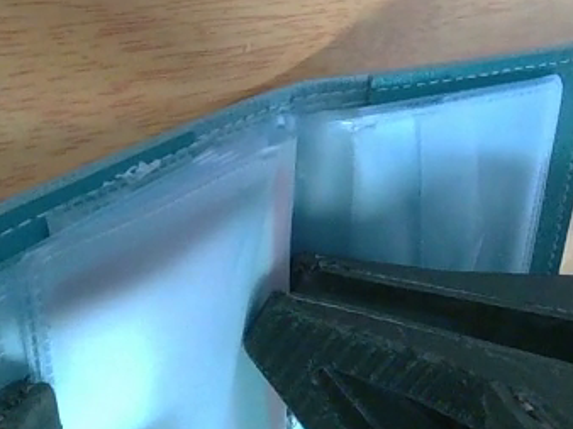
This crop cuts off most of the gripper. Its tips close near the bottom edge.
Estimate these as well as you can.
Wrist camera up/down from the tool axis toward the card holder at <111, 284>: up
lateral correction for the card holder at <111, 284>: left
